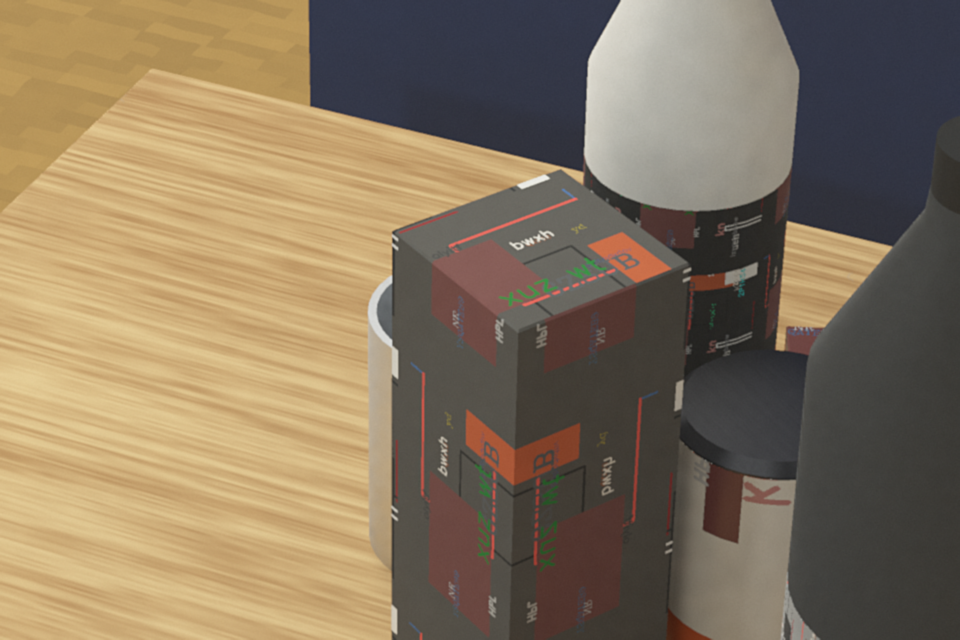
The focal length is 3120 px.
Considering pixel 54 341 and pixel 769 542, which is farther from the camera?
pixel 54 341

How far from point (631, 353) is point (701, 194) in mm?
108

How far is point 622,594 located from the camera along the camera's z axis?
1080 millimetres

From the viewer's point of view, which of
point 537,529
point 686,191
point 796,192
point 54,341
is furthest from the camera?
point 796,192

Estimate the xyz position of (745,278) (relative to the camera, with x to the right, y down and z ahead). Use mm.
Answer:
(97, -15, 1137)

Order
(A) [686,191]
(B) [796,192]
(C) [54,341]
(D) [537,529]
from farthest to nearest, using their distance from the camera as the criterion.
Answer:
(B) [796,192] → (C) [54,341] → (A) [686,191] → (D) [537,529]

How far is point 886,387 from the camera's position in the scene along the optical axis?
0.860 metres

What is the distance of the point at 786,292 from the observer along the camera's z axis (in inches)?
52.72

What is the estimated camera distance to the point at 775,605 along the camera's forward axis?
1.089 m

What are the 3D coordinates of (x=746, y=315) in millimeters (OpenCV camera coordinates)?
(98, -2, 1147)

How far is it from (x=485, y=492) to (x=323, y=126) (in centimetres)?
44.3

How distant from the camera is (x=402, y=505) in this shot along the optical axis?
1088 mm

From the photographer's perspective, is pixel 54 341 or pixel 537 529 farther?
pixel 54 341

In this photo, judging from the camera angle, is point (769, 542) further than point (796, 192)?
No

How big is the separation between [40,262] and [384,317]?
0.807 feet

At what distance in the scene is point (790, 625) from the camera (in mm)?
931

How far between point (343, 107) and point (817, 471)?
0.844m

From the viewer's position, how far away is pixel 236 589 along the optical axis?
1169 mm

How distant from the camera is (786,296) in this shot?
4.385ft

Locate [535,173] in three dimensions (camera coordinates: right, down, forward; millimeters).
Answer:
(25, -66, 1415)

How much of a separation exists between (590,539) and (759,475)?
61 mm

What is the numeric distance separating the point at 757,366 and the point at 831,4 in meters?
0.478

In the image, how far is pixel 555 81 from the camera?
1634 millimetres
